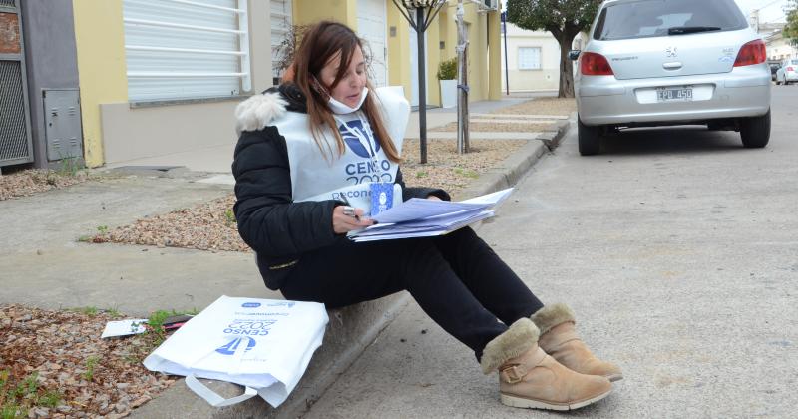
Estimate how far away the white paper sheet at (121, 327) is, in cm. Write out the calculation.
Edge pixels: (102, 331), (146, 326)
True size ~ 15.8 cm
Size in the image = sqrt((146 - 102)**2 + (331 - 326)**2) = 44 px
Focal length ~ 870 px
Distance = focal length * true size / size in the image = 870 * 15.8 / 44 = 312.4 cm
